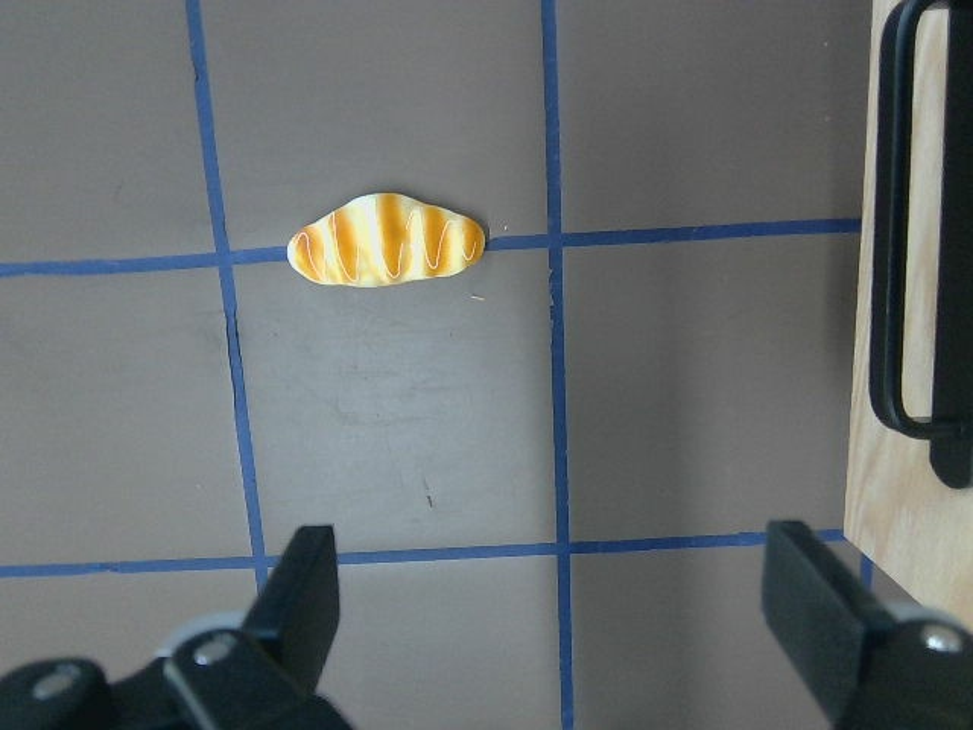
What's the forward offset of the handle from the fingertips along the tool axis (centimetres)? Answer in JSON.
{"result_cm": 15}
Can you confirm the handle lies to the right of the end effector? Answer in JSON.
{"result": true}
by how far is the handle above or below the gripper axis in the wrist cam image
Report lengths in centimetres. Answer in JSON. Positive means down.
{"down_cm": -13}
